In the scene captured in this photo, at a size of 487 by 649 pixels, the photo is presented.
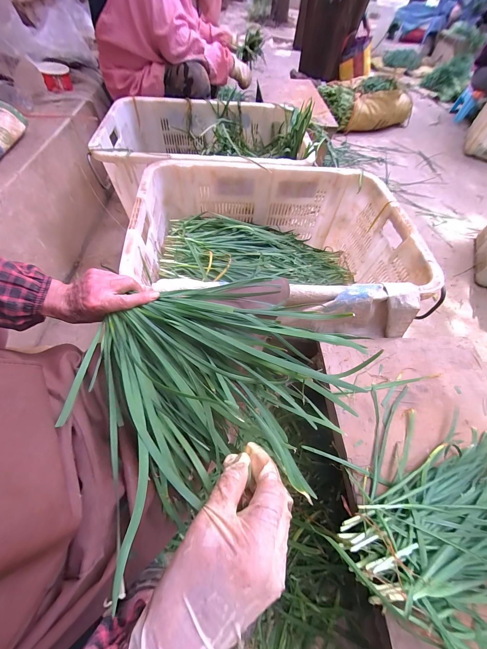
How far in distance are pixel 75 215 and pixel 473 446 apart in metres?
1.278

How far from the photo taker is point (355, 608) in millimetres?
477

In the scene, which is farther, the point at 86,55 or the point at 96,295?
the point at 86,55

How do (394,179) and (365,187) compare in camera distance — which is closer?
(365,187)

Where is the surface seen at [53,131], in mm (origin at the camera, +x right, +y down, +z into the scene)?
(-623, -633, 786)

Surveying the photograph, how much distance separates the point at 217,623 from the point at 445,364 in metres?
0.576

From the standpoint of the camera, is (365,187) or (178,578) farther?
(365,187)

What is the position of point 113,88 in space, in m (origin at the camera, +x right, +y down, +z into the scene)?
(-0.511, -0.927, 0.945)

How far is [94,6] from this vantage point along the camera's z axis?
0.847 meters

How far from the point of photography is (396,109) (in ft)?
5.840

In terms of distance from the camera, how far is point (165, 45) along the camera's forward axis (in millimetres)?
822

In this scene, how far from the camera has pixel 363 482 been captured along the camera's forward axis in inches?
14.47

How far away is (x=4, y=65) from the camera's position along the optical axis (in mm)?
858

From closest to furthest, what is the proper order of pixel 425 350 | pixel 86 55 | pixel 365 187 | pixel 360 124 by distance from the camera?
pixel 425 350, pixel 365 187, pixel 86 55, pixel 360 124

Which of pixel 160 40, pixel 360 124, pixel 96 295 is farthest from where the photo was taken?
pixel 360 124

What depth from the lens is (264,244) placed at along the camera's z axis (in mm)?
752

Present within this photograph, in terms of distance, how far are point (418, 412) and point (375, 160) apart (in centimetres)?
169.5

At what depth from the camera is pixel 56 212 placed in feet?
2.616

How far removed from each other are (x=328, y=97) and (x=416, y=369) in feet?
6.789

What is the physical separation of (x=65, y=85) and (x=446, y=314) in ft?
5.584

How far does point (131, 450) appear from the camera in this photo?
0.312 meters

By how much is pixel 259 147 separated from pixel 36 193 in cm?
86.8

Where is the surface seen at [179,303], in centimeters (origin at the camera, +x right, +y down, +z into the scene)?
(-9.3, -3.0, 34.3)
